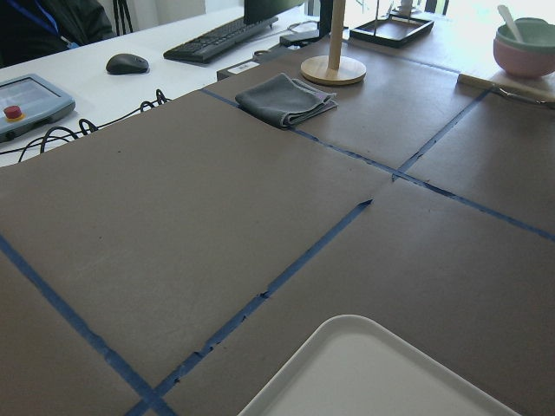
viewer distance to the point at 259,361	32.4 centimetres
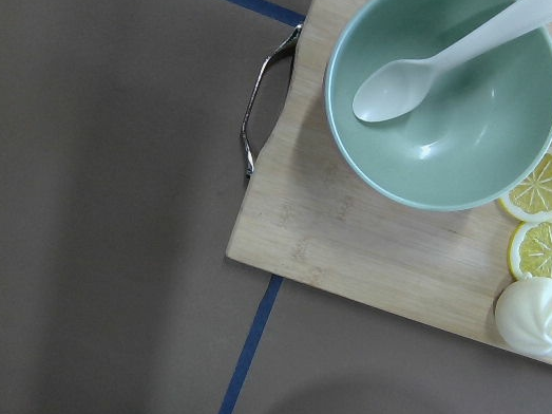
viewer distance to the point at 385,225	35.3 centimetres
